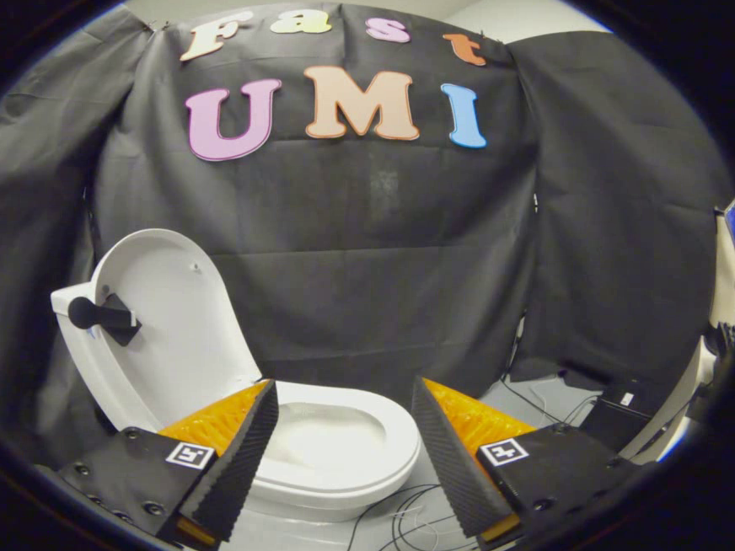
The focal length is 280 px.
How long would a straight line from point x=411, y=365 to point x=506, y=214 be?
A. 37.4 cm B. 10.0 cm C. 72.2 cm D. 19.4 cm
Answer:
C
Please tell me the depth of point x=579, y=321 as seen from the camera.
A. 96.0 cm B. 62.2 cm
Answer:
A
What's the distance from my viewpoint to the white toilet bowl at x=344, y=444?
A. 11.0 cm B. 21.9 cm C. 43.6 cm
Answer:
C
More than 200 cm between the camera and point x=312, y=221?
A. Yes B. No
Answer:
B
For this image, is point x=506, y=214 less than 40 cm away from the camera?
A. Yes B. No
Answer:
B
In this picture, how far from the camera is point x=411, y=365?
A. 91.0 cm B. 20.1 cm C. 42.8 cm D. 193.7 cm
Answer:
A
